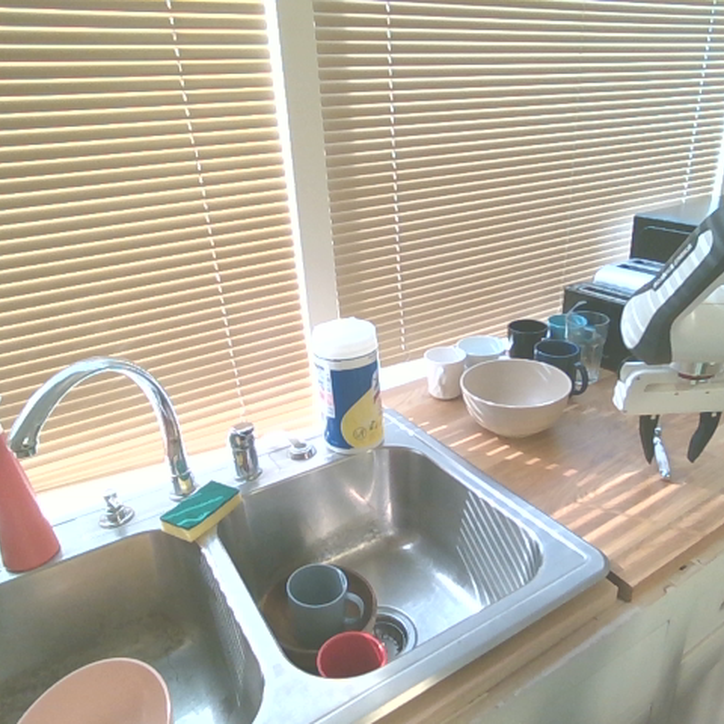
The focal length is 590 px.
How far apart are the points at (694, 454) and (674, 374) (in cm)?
16.9
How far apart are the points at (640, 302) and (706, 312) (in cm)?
7.2
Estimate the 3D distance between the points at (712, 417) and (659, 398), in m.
0.096
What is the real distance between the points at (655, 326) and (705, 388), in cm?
24.0
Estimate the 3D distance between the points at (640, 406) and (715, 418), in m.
0.122
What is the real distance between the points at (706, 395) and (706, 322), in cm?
21.5
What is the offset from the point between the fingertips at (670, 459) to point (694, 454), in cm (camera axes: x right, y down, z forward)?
3.5, -0.8, -0.5
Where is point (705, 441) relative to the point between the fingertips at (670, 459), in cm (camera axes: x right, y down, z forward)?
3.8, -3.2, -3.0
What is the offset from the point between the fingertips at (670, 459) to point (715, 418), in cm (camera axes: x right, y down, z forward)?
4.3, -6.8, -4.8
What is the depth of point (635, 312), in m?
0.708
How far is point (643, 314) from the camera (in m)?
0.694
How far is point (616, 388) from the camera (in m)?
0.873
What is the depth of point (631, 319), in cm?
71.6
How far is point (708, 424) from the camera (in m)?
0.883
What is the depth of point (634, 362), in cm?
84.3
